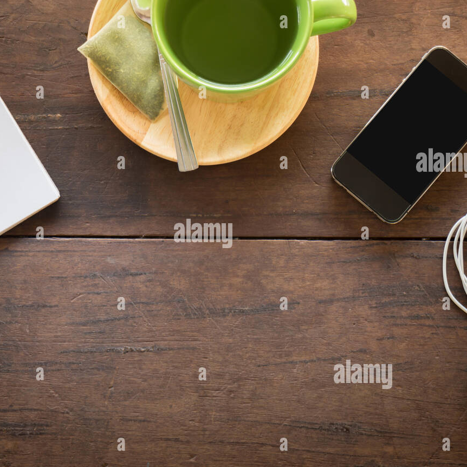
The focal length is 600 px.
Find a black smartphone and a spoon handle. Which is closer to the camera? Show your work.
Black smartphone: at (415, 135), depth ≈ 42.6 cm
Spoon handle: at (177, 120), depth ≈ 38.1 cm
Comparison: 38.1 < 42.6
Closer to the camera: spoon handle
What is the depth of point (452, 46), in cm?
43.3
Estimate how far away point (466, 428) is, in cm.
42.6
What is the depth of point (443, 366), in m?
0.43
